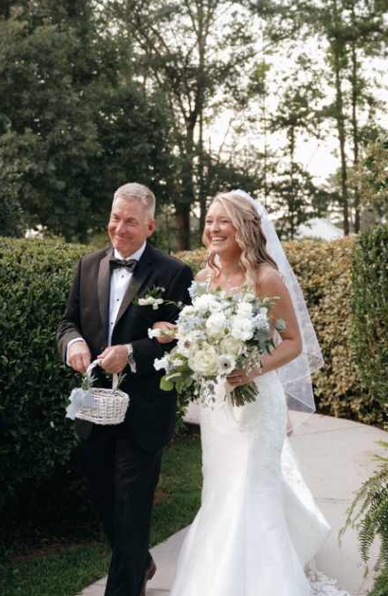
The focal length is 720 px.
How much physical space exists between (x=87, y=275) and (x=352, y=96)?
30057mm

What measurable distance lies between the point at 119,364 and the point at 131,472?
59 cm

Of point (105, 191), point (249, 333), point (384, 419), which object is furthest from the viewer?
point (105, 191)

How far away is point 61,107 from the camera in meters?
21.3

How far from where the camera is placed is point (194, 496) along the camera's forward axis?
619 cm

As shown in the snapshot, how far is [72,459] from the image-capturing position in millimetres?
5042

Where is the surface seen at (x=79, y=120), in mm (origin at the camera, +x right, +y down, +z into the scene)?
(-3487, -5406, 21689)

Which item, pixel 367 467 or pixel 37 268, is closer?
pixel 37 268

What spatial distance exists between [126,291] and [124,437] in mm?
747

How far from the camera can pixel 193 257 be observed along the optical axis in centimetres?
1040

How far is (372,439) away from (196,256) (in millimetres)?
3909

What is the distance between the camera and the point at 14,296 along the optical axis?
15.9 feet

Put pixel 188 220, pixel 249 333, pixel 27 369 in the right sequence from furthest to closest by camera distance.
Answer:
1. pixel 188 220
2. pixel 27 369
3. pixel 249 333

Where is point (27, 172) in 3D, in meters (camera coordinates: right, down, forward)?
(-4.81, -3.61, 20.68)

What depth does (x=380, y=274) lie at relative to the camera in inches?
301

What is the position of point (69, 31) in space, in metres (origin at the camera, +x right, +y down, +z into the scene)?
(-3.79, -8.11, 21.53)

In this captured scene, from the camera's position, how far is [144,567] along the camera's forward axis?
3835 mm

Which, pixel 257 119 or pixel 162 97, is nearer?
pixel 162 97

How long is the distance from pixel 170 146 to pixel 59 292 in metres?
22.0

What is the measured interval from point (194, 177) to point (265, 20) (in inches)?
330

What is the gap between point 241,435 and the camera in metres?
3.92

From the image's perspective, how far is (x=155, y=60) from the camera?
3094 centimetres

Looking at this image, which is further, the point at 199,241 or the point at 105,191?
the point at 199,241
